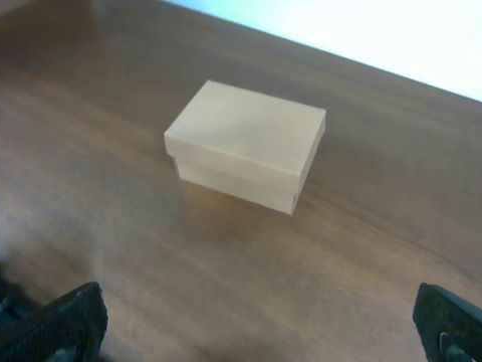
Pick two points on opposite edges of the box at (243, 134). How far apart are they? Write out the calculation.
True size ≈ 16.1 cm
Opposite edges: (225, 192), (257, 92)
Size in the image = √((257 − 225)² + (192 − 92)²) = 105 px
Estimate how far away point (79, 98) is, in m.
0.65
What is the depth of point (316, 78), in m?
0.71
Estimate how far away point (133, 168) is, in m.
0.54
